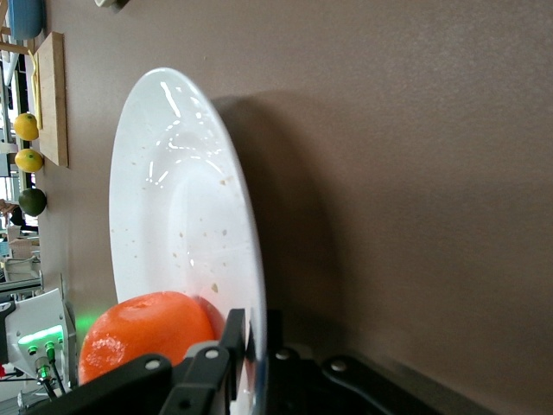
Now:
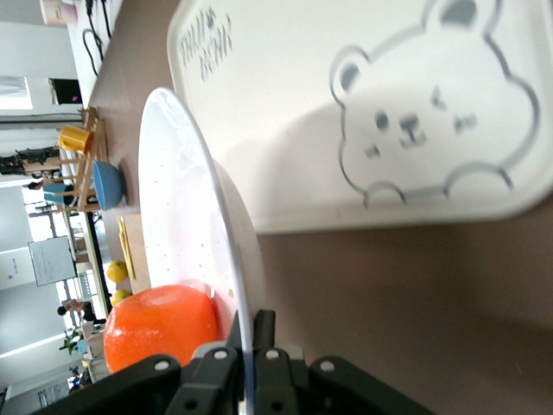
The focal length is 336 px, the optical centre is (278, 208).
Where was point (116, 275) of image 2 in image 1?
[24, 129]
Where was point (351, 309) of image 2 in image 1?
[208, 24]
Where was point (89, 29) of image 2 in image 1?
out of view
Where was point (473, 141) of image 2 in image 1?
out of view
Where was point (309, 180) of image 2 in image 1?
out of view
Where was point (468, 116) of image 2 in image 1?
out of view
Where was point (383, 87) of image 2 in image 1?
out of view
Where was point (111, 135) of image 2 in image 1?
out of view
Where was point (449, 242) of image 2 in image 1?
out of view
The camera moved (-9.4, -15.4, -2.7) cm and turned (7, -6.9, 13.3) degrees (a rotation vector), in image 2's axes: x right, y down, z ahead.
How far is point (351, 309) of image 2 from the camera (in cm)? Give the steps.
In image 1: (208, 24)
Lens distortion: small
Without the rotation = (208, 24) rotated by (-7, 6.9, -13.3) degrees = (219, 92)
Parallax in y = 92 − 309 = -217 px
Pixels from centre = 92 − 208 = -116 px
Depth = (focal length × move down − pixels from centre × move ahead) / parallax = (336 × (-15.4) − (-116) × (-2.7)) / (-217) = (-5174.4 − 313.2) / (-217) = -5487.6 / (-217) = 25.3 cm
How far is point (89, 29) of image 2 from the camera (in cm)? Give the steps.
In image 1: out of view, so can't triangulate
Depth ≈ 88.6 cm
